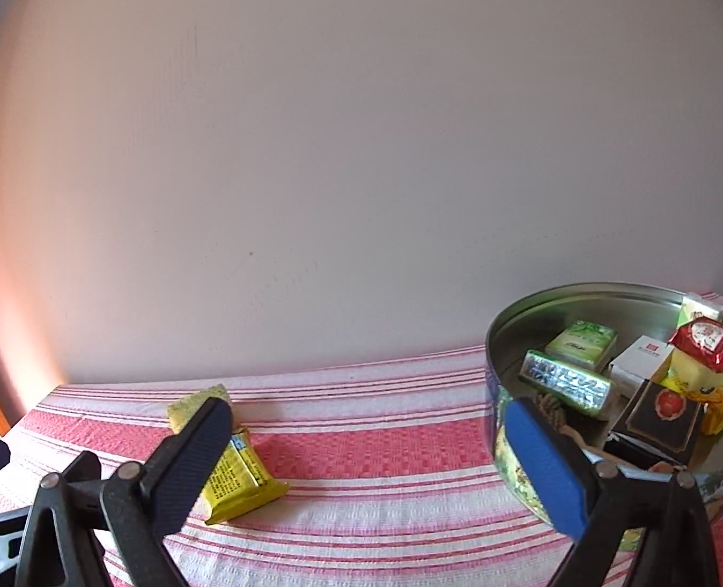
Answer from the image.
- pixel [527, 374] z distance from camera: 21.4 centimeters.
- pixel [92, 380] depth (from camera): 38.7 centimeters.
- est. distance pixel [527, 374] to pixel [385, 208]: 18.4 centimeters.
- 3D distance between pixel [312, 370] and pixel [186, 329]: 15.3 centimeters.
- lens-to-pixel [607, 185] distance: 26.8 centimeters.
